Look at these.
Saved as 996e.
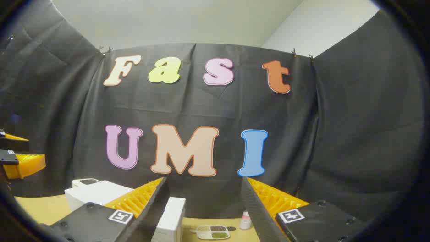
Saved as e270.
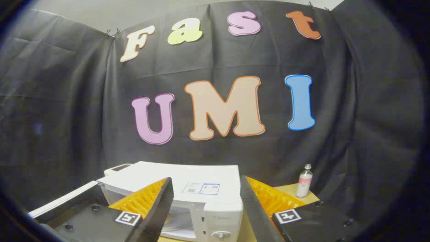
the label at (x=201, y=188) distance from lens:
338 millimeters.
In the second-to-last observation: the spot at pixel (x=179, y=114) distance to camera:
807 millimeters.
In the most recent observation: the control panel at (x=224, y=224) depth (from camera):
238 millimeters.
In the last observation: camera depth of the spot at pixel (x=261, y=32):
643 millimeters.
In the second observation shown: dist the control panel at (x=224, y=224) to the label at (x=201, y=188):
125 millimeters.
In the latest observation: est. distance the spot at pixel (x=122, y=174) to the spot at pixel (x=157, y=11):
1245 millimeters.
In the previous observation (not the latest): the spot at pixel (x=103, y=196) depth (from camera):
364 millimeters.
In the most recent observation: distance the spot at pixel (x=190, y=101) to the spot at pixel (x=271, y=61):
469 millimeters.
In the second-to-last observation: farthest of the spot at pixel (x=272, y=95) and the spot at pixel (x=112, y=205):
The spot at pixel (x=272, y=95).
